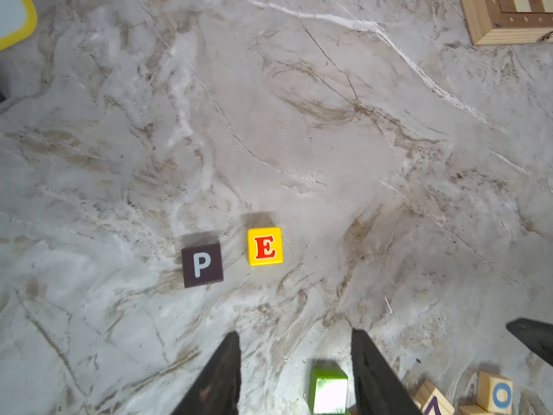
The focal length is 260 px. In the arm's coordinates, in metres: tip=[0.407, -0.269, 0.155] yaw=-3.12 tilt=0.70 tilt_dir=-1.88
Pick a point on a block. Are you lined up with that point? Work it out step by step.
Block: at (264, 238)
Spot straight below the gripper: (257, 290)
Offset right in the picture ≈ 0.002 m
Offset up in the picture ≈ 0.042 m
Picture right, in the arm's axes = (cos(yaw), sin(yaw)) = (cos(-3.12), sin(-3.12)) = (-1.000, -0.022)
Picture up, in the arm's axes = (-sin(yaw), cos(yaw)) = (0.022, -1.000)
Move = offset right · picture right + offset up · picture up = 0.002 · (-1.000, -0.022) + 0.042 · (0.022, -1.000) = (-0.001, -0.042) m
Target = tip + move = (0.407, -0.269) + (-0.001, -0.042) = (0.406, -0.311) m
Length of the move = √((-0.001)² + (-0.042)²) = 0.042 m
Lined up (within 0.02 m)? 0.042 ≥ 0.02, so no
